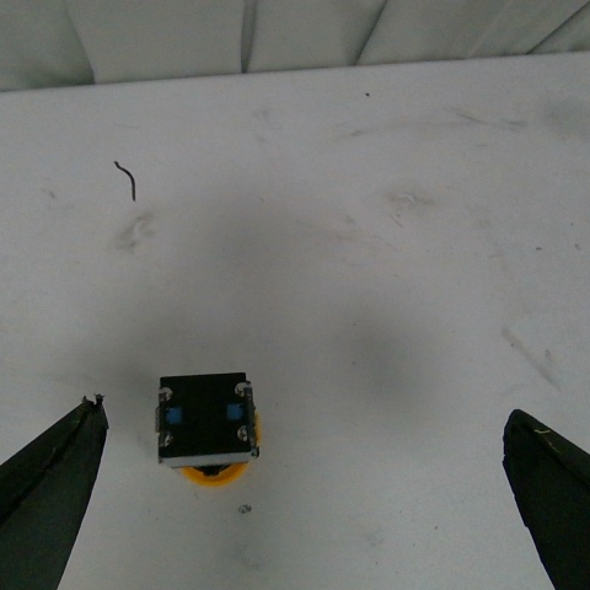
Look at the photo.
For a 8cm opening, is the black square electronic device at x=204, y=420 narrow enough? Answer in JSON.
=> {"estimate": true}
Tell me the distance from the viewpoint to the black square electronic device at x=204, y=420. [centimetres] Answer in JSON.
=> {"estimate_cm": 17.5}
